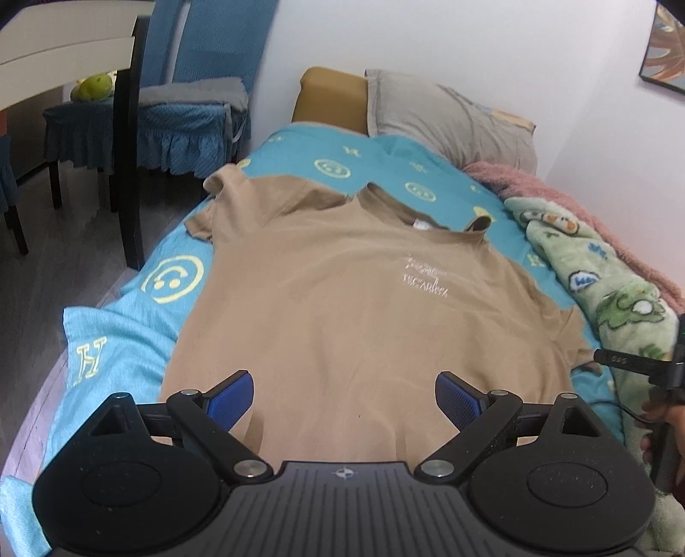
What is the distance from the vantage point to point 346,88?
0.882 metres

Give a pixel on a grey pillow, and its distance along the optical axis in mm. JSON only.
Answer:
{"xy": [450, 120], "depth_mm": 862}

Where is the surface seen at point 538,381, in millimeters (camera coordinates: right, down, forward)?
(221, 93, 310)

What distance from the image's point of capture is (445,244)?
1.574 feet

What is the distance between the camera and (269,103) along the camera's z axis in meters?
1.032

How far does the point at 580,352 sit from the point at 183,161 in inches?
41.32

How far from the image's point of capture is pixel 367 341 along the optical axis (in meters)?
0.284

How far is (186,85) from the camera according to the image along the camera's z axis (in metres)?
0.823

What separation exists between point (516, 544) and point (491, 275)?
464 mm

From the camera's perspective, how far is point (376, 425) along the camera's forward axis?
222 mm

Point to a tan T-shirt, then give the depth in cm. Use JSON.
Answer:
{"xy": [343, 309], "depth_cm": 30.5}

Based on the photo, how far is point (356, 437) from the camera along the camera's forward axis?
0.692ft

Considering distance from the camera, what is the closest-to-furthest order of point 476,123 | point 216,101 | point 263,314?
point 263,314 → point 216,101 → point 476,123

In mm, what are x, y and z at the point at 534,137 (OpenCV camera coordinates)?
(782, -672, 1028)

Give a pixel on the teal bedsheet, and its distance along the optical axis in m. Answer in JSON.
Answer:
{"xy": [129, 326], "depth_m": 0.227}

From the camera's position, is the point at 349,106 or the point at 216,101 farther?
the point at 349,106

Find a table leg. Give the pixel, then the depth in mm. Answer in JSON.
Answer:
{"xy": [129, 163], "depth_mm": 567}

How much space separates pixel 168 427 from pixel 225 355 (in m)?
0.144

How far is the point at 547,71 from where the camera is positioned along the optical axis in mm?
826

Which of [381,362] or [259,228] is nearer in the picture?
[381,362]

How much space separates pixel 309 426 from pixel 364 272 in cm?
19.5
